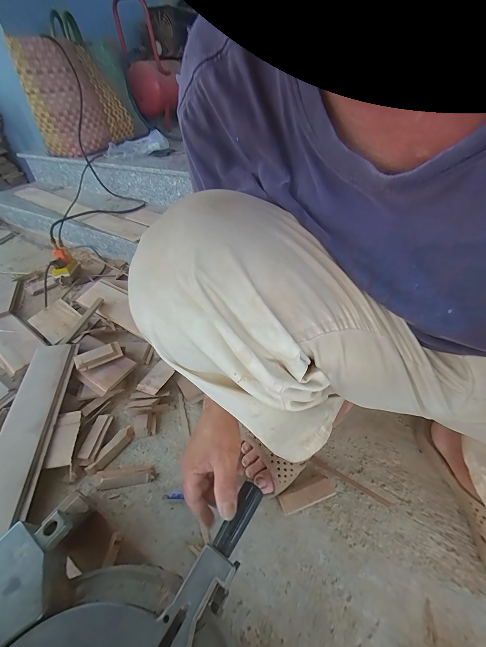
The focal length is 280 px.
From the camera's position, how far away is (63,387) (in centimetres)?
57.0

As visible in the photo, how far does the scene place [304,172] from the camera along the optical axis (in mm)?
204

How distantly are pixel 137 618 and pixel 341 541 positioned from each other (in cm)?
27.4

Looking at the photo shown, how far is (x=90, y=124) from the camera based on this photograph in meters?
1.189

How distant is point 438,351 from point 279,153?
252mm

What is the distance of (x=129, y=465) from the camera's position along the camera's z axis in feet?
1.621

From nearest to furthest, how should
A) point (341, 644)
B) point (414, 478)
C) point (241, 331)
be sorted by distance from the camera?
point (241, 331) < point (341, 644) < point (414, 478)

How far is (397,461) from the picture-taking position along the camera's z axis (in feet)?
1.573

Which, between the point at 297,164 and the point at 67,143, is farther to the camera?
the point at 67,143

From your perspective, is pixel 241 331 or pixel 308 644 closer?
pixel 241 331

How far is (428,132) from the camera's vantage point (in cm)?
15.2

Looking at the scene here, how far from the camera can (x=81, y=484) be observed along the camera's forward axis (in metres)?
0.475

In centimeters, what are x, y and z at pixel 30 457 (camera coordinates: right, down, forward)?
(-38.5, 24.1, 49.9)

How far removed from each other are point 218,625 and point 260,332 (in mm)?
332

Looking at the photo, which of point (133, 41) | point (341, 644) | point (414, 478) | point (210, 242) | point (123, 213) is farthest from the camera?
point (133, 41)

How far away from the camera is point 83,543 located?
38.3 centimetres

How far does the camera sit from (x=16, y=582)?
29.6 centimetres

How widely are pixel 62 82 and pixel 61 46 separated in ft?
0.386

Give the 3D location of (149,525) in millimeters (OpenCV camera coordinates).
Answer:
(-143, 307, 427)

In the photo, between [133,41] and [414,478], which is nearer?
[414,478]

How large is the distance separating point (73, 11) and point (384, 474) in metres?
1.993

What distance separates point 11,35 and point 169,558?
167.9 cm

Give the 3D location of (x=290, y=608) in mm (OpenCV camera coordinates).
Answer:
(59, 358, 358)
